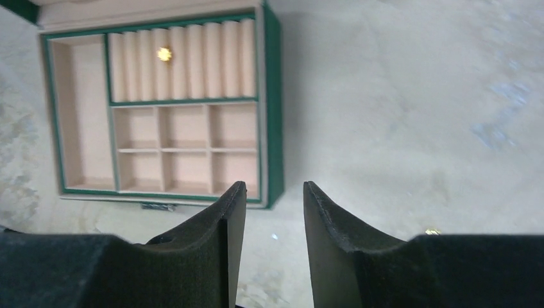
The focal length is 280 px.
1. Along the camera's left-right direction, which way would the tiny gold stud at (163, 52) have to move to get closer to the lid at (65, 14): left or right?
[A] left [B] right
[A] left
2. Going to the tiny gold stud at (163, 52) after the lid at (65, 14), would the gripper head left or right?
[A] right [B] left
[A] right
